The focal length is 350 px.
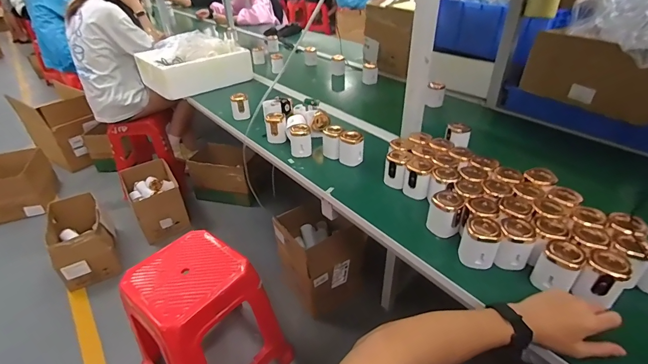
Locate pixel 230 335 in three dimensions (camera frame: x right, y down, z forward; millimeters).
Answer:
(-335, 551, 1233)

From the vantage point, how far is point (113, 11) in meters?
1.577

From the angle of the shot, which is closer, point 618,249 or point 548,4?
point 618,249

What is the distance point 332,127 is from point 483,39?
0.673 m

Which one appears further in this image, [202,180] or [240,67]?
[202,180]

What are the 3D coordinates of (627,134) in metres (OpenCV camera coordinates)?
(0.778, -0.121, 0.884)

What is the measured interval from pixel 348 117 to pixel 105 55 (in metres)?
1.327

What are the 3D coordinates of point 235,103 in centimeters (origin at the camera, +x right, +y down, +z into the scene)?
(-28.2, -24.9, 109.3)

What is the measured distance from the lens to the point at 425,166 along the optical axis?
74.6 centimetres

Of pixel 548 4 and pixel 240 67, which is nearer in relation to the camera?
pixel 548 4

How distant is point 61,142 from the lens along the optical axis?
2.101 m

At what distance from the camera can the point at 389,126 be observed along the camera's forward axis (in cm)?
146.5

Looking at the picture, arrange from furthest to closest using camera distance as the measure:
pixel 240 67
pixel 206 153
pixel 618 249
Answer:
1. pixel 206 153
2. pixel 240 67
3. pixel 618 249

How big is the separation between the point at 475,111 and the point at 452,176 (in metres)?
0.591

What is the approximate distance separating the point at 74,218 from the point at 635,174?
6.987 ft

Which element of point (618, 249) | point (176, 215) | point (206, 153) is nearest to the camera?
point (618, 249)

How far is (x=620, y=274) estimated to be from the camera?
48.6 cm

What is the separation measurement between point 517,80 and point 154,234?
1621 mm

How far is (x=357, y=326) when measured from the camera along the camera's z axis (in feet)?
4.184

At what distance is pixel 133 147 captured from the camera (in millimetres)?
2042

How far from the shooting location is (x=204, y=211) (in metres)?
1.890

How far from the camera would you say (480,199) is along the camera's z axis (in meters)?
0.630

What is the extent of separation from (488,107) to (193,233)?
1.047m
